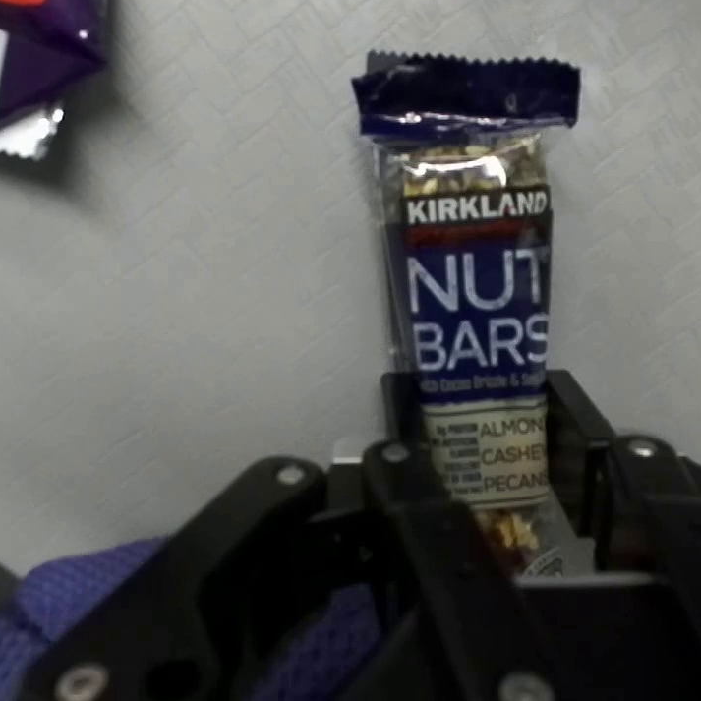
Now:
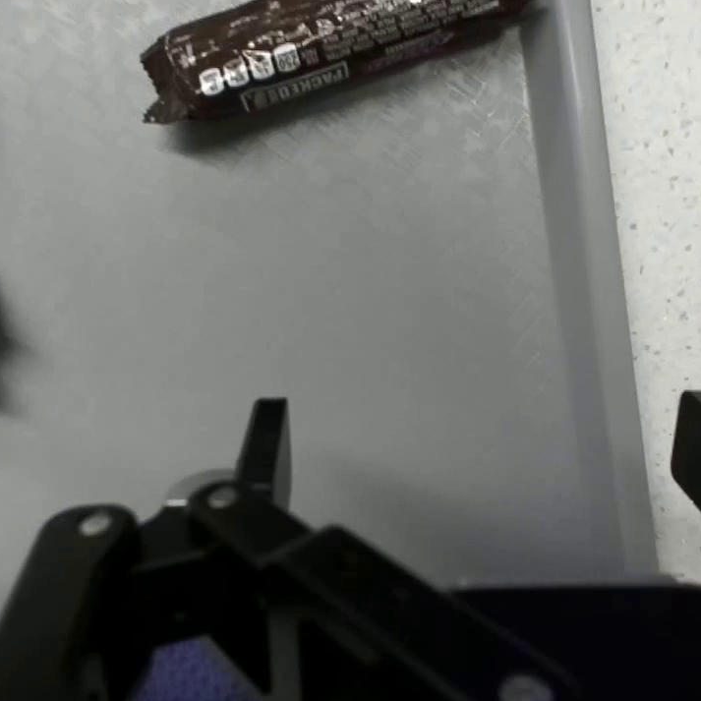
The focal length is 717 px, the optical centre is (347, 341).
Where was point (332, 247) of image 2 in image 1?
[642, 121]
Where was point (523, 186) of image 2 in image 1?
out of view
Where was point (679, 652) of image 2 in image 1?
on the gripper
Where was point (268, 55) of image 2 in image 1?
out of view
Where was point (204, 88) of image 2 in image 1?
out of view
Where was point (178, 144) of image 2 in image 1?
out of view
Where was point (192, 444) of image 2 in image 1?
[334, 341]
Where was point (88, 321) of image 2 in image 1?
[246, 109]
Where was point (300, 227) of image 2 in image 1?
[609, 75]
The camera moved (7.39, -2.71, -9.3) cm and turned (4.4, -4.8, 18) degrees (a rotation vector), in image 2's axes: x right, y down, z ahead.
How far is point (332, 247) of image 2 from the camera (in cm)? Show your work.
In image 1: (642, 121)
Lens distortion: small
Corrected for the turn = (642, 121) rotated by (-4.4, 4.8, -18) degrees = (629, 83)
Shift in x = 629 − 332 = 297 px
Pixels from centre = 629 − 347 = 282 px
Depth = (focal length × move right − pixels from centre × move ahead) ÷ shift = (717 × 7.39 − 282 × (-9.3)) ÷ 297 = (5298.63 − (-2622.6)) ÷ 297 = 7921.23 ÷ 297 = 26.7 cm
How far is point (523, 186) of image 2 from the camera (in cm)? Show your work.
In image 1: out of view, so can't triangulate
Estimated depth ≈ 26.3 cm
